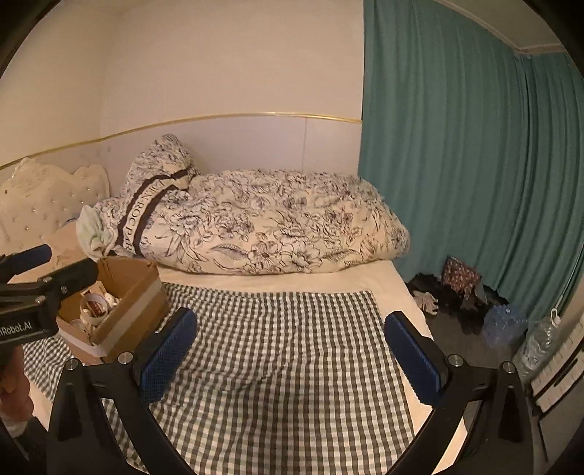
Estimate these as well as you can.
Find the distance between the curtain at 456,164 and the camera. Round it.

122 centimeters.

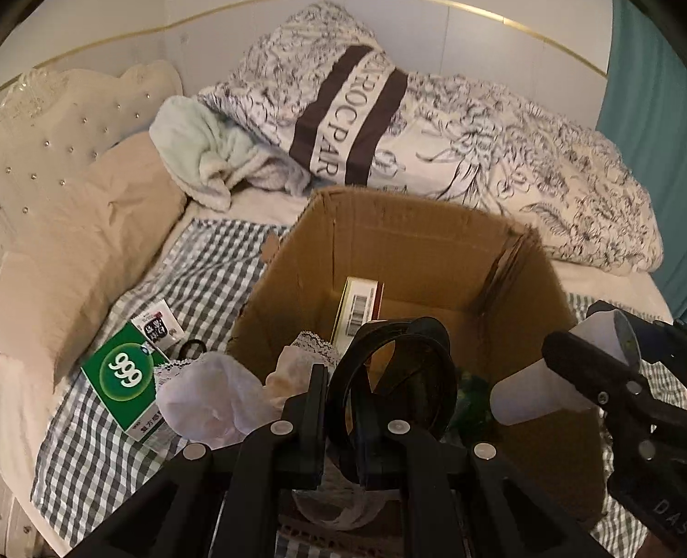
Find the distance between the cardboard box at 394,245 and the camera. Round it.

30 centimeters.

